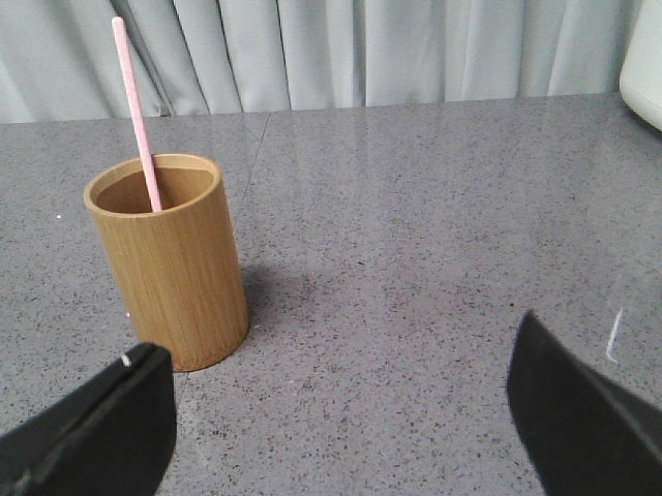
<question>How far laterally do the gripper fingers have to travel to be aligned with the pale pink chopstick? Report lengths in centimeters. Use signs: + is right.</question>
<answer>-13.7</answer>
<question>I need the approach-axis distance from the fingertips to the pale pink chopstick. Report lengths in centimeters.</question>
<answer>25.2</answer>
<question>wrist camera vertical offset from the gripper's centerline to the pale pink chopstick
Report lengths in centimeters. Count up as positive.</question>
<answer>+8.3</answer>
